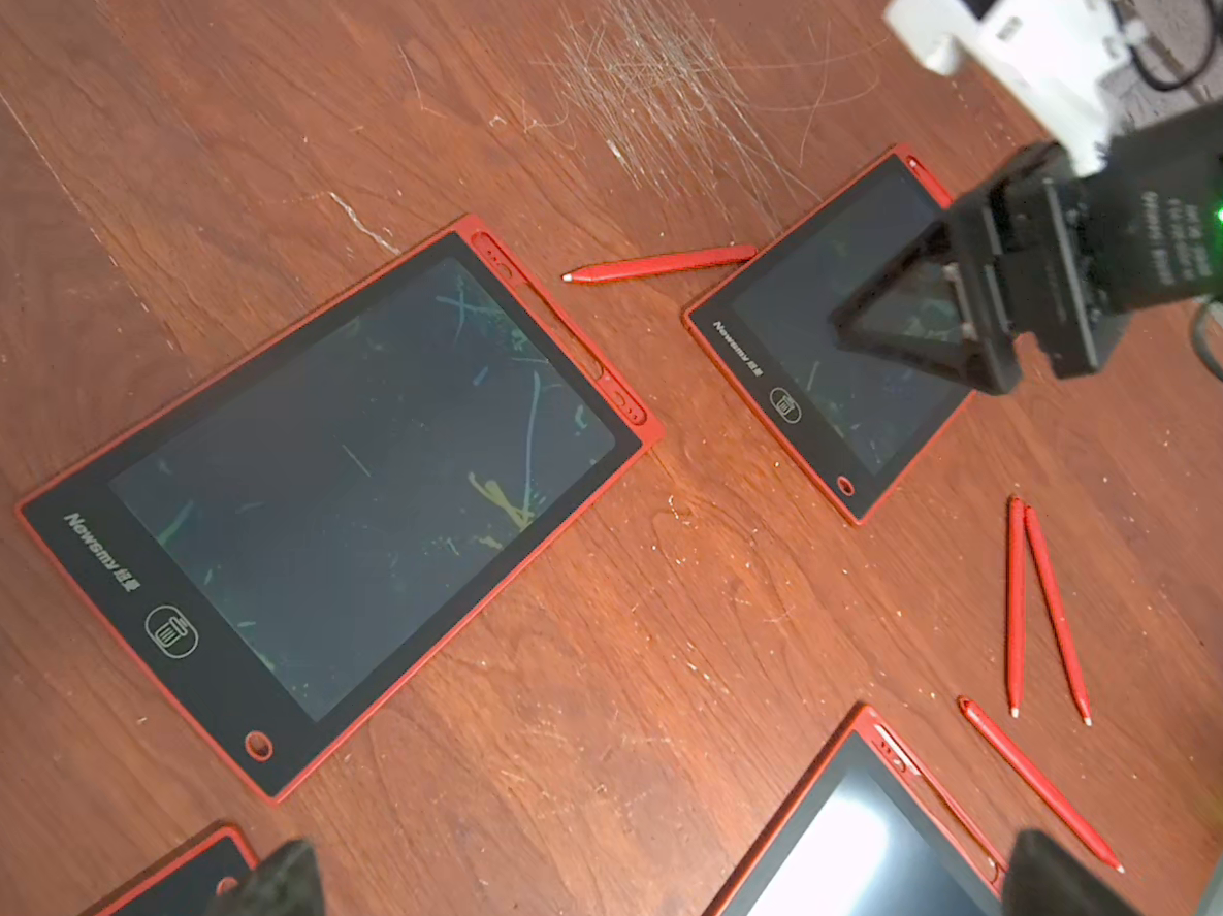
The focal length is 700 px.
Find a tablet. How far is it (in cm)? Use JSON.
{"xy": [303, 523], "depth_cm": 28.7}
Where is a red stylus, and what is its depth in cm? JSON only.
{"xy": [970, 712], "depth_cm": 35.4}
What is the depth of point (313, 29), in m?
0.355
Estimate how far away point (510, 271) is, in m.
0.348
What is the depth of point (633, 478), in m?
0.337
